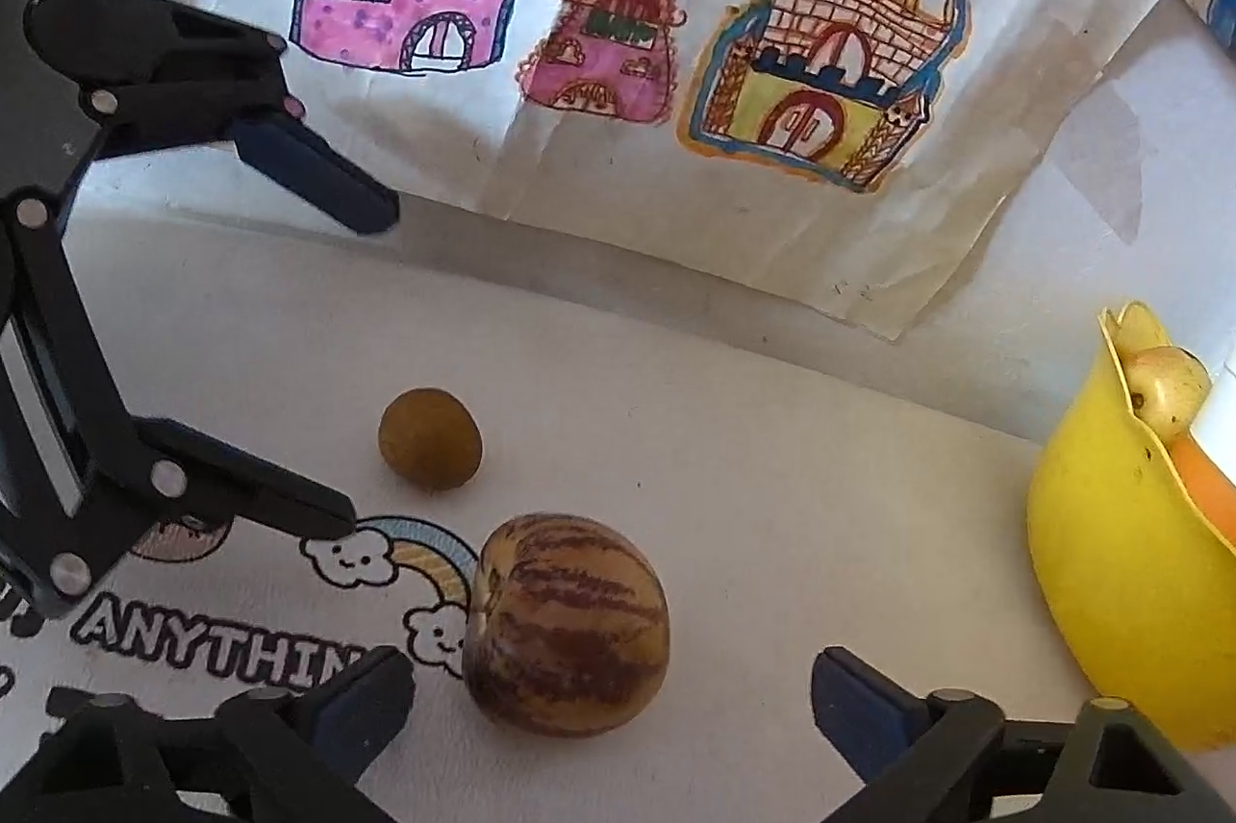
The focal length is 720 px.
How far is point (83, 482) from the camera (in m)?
0.103
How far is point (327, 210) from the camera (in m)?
0.190
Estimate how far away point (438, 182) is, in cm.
22.2
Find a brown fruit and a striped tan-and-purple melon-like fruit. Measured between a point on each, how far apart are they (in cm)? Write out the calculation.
Brown fruit: pixel (429, 436), depth: about 18.8 cm
Striped tan-and-purple melon-like fruit: pixel (567, 618), depth: about 14.0 cm
Difference across the image: about 5.6 cm
Depth difference = 18.8 - 14.0 = 4.8 cm
Distance = sqrt(difference across the image^2 + depth difference^2) = sqrt(5.6^2 + 4.8^2) = 7.4 cm
